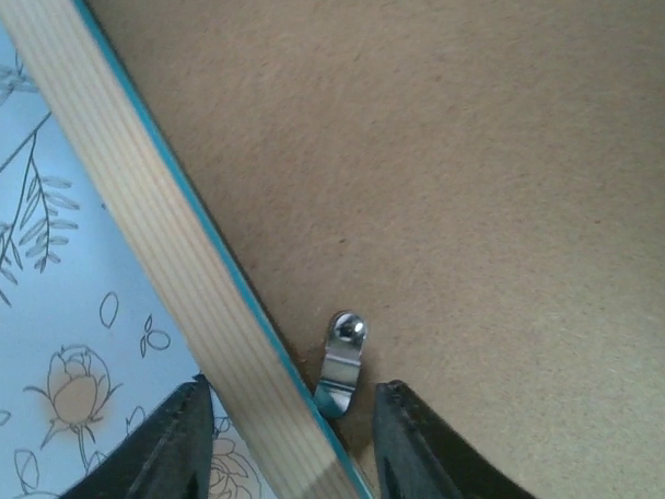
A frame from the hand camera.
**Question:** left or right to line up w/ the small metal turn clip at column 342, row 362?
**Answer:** right

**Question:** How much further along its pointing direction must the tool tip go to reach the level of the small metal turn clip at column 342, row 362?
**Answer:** about 1.3 cm

